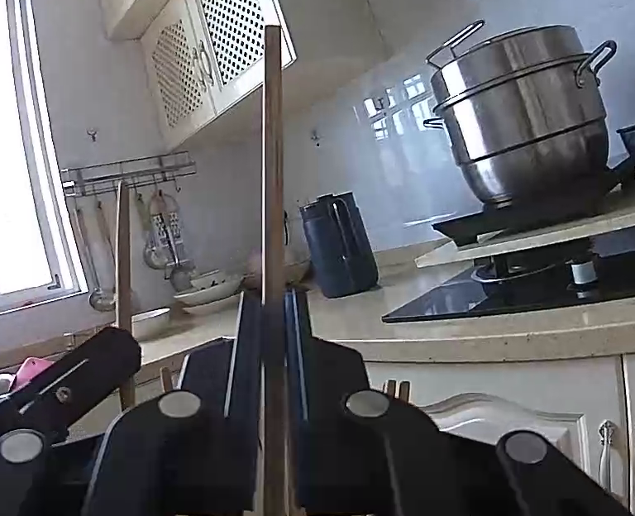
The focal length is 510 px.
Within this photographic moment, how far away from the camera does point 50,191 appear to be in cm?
143.3

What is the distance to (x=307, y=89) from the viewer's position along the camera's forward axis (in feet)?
4.447

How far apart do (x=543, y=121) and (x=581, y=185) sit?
110 mm

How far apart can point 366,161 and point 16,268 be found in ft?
3.680

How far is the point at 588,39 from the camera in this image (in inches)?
34.37

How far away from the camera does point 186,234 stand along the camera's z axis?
164.8 centimetres

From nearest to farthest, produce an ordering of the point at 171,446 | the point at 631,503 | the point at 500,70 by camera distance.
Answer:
the point at 171,446 < the point at 631,503 < the point at 500,70

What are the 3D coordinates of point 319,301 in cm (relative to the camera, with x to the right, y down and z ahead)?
(0.5, 10.1, 118.2)

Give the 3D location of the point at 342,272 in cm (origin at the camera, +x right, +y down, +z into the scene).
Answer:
(5.7, 3.3, 115.0)

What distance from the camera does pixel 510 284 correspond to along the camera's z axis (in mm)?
757

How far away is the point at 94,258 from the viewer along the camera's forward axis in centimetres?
145.4

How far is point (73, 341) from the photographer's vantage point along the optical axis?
1.274 meters

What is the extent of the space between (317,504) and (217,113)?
1.389 meters

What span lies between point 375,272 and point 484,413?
57.8 cm

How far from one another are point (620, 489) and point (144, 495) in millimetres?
634

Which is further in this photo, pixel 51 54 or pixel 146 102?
pixel 146 102

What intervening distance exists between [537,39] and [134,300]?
131.6cm

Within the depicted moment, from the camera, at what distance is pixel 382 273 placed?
4.197ft

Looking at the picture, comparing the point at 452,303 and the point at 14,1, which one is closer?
the point at 452,303

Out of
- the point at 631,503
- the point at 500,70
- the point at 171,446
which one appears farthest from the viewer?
the point at 500,70

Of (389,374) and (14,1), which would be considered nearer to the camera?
(389,374)

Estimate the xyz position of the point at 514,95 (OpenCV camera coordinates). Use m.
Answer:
(0.295, -0.229, 0.686)

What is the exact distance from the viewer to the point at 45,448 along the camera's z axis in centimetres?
6.6
